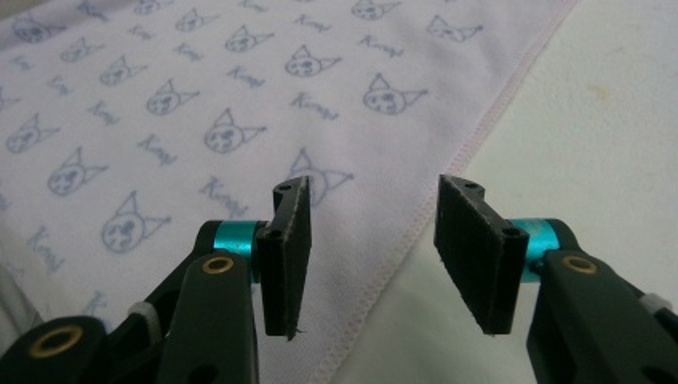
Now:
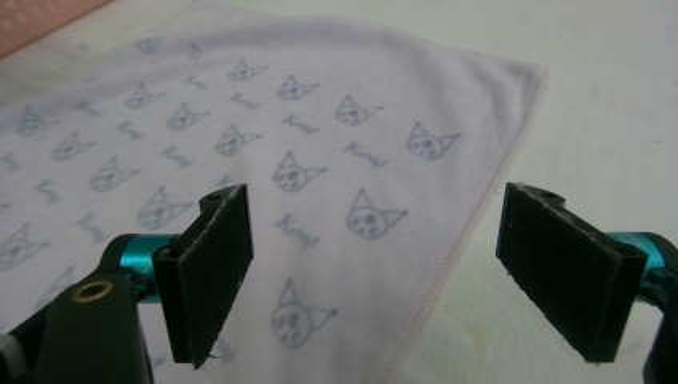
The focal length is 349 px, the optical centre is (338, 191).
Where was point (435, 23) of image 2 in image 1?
out of view
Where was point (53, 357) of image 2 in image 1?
on the gripper
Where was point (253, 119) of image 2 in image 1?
out of view
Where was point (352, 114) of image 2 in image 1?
out of view
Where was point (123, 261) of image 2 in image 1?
on the gripper
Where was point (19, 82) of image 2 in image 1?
out of view
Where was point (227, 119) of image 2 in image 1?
out of view
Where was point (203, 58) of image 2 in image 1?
out of view
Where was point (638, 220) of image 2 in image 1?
out of view
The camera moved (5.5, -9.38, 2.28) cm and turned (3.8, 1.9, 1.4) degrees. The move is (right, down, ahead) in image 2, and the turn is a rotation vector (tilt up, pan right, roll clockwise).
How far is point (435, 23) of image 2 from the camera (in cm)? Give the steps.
Match in image 1: out of view, so can't triangulate
Estimated depth ≈ 28.1 cm
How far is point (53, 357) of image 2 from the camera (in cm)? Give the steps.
Match in image 1: it moves with the camera, so can't triangulate
Estimated depth ≈ 4.8 cm
